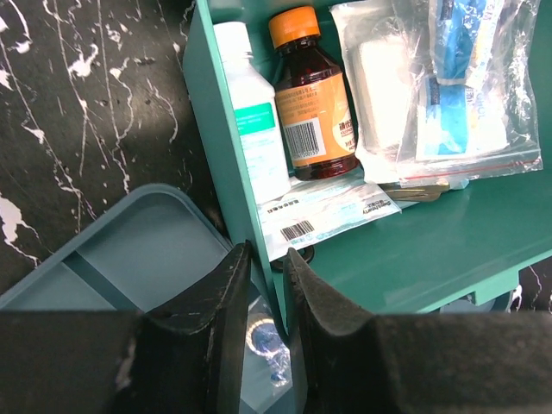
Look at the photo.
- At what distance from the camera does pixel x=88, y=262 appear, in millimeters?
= 216
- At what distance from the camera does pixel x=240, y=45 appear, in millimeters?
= 178
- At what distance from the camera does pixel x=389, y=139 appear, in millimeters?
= 195
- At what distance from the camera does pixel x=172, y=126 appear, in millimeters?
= 216
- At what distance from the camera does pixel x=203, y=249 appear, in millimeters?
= 238
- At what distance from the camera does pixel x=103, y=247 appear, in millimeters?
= 217
